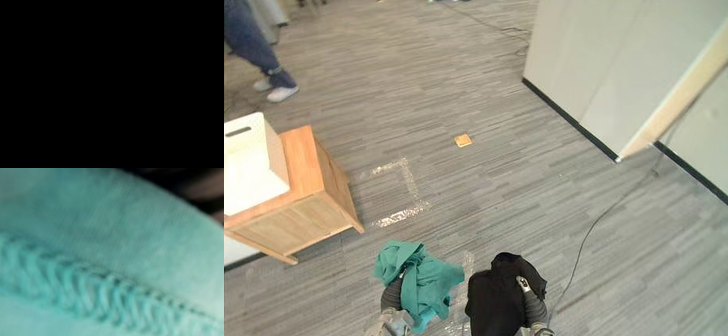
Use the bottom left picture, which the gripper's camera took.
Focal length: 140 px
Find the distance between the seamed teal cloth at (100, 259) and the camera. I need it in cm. The depth is 6 centimeters.
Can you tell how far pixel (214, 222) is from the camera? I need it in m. 0.07 meters from the camera.
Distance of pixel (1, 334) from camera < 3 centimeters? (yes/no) No
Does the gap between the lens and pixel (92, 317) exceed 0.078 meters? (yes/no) No
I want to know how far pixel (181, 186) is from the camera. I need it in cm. Depth: 7 centimeters.
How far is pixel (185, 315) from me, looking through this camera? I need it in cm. Pixel (185, 315) sits about 6 centimeters away.
